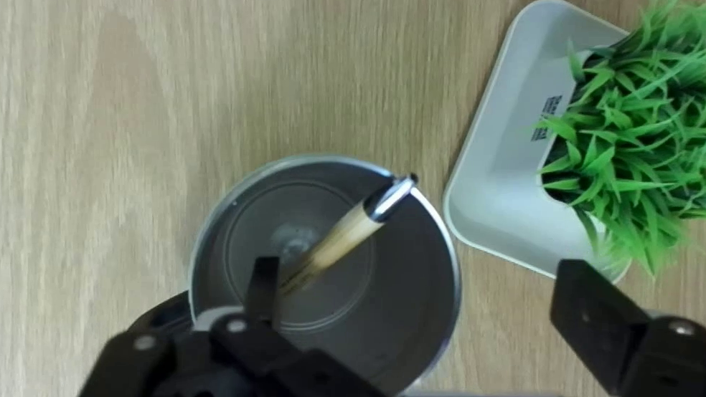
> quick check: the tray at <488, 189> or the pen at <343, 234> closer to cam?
pen
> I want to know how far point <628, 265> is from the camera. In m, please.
0.307
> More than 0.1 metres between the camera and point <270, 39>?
yes
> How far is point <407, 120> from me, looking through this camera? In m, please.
0.278
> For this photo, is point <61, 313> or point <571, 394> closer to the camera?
point <61, 313>
